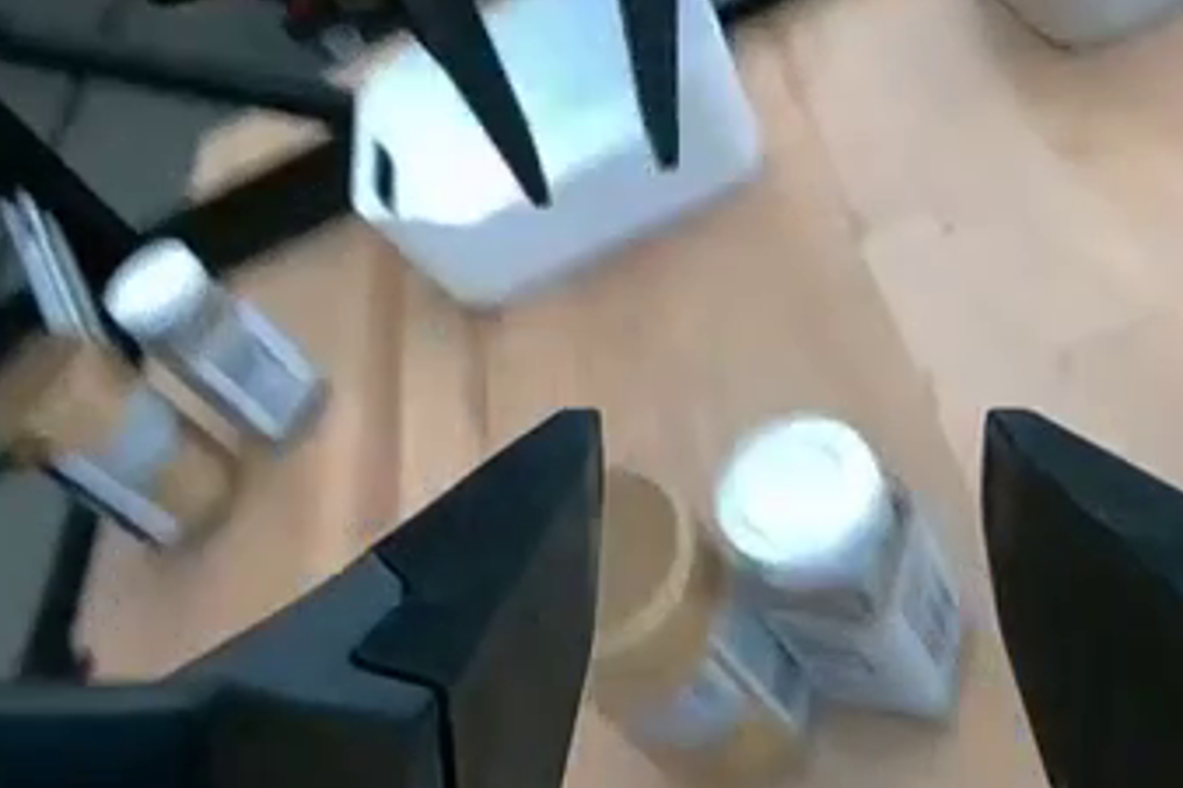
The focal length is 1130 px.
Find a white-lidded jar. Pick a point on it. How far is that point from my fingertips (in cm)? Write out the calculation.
Where the fingertips would meet: at (793, 450), depth: about 10.9 cm
White-lidded jar: at (824, 530), depth: about 28.9 cm
Ahead = object depth - fingertip depth = 28.9 - 10.9 = 18.0 cm
Right of the fingertips: about 2.5 cm
Down from the fingertips: about 5.1 cm
Total distance = sqrt(ahead^2 + right^2 + down^2) = sqrt(18.0^2 + 2.5^2 + 5.1^2) = 18.9 cm
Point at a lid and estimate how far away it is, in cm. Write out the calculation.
Pixel: (155, 292)
Edges: (121, 324), (190, 255)
Size in pixels = sqrt((190 - 121)^2 + (324 - 255)^2) = 98 px
Real size: about 4.3 cm
Distance = focal length * real size / size in pixels = 1130 * 4.3 / 98 = 49.6 cm
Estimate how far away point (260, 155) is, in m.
0.791
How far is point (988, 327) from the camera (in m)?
0.443
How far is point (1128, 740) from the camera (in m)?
0.076
